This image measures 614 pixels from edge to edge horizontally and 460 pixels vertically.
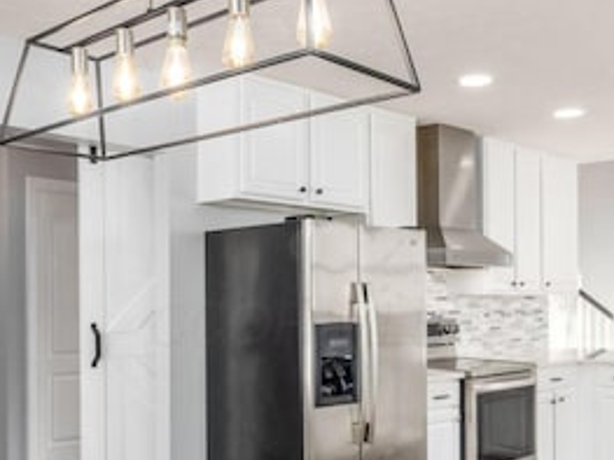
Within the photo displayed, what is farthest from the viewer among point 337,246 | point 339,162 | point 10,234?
point 10,234

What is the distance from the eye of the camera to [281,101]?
4.14 meters

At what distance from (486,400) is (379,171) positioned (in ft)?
4.79

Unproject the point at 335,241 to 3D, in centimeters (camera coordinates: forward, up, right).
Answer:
(364, -6, 13)

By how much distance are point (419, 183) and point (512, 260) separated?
89cm

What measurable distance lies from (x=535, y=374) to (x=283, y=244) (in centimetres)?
223

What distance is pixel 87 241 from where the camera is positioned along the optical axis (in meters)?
3.99

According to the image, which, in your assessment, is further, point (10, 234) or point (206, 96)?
point (10, 234)

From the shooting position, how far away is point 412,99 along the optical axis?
4.46m

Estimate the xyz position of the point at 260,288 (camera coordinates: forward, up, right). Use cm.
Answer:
(375, -28, -22)

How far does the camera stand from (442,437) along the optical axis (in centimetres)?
436

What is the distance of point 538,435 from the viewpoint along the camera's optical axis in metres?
5.07

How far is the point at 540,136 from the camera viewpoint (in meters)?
5.69

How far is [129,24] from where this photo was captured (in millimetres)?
1860

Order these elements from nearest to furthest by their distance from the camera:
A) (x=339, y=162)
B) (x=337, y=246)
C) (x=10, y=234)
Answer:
1. (x=337, y=246)
2. (x=339, y=162)
3. (x=10, y=234)

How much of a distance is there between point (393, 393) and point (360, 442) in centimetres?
31

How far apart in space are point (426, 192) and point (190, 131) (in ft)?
5.38

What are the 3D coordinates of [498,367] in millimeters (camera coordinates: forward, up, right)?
(4767, -836, 1153)

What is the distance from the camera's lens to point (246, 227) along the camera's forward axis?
393cm

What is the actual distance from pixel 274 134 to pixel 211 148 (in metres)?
0.32

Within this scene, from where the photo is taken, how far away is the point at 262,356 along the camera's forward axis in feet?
12.2

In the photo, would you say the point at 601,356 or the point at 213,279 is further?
the point at 601,356
